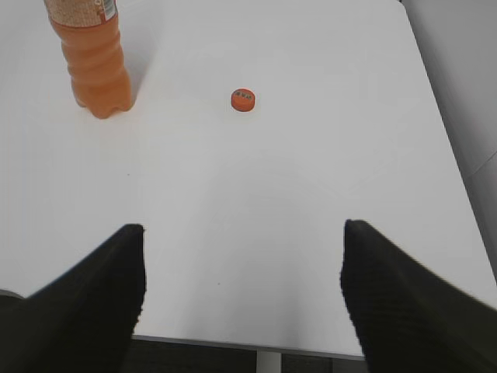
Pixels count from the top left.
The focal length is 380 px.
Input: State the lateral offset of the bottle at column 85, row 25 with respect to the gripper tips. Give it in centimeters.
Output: left by 12.8 cm
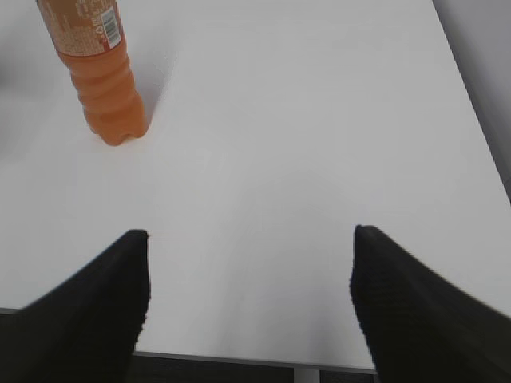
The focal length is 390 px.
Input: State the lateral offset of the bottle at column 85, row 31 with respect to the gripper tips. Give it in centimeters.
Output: left by 12.8 cm
